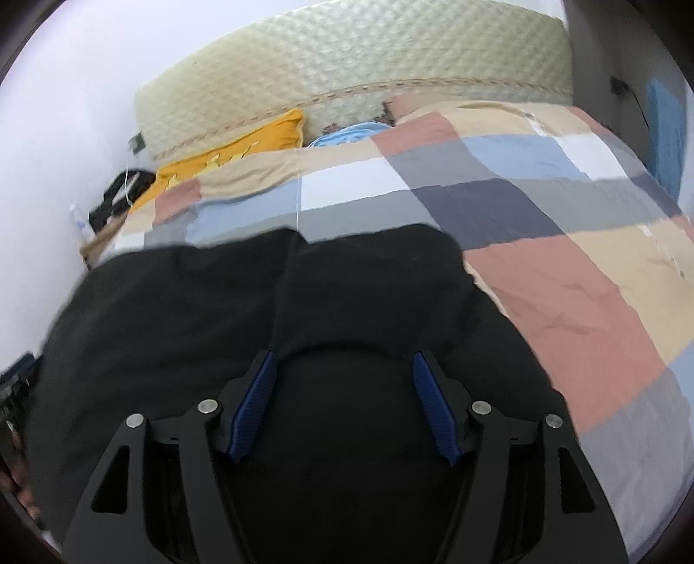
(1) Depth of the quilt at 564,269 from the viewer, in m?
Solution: That's 0.236 metres.
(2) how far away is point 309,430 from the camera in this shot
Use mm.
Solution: The camera is 92 millimetres from point 309,430.
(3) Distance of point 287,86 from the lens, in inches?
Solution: I'd estimate 26.8 inches.
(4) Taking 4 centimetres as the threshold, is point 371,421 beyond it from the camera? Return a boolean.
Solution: true
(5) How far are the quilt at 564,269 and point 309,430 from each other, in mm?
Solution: It comes to 319 millimetres.
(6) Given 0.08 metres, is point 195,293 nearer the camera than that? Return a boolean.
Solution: false
